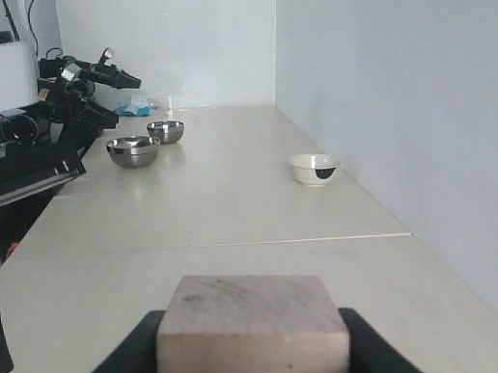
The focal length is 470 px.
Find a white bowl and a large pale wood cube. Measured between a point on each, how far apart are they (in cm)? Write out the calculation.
White bowl: pixel (312, 169), depth ≈ 110.0 cm
Large pale wood cube: pixel (254, 347), depth ≈ 9.5 cm
Gap in the image plane ≈ 20.0 cm
Depth gap = 110.0 − 9.5 = 100.5 cm
Straight-line distance = √(gap in the image plane² + depth gap²) = √(20.0² + 100.5²) = 102.5 cm
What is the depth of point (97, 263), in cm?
78.9
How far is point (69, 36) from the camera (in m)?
1.987
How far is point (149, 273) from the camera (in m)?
0.755
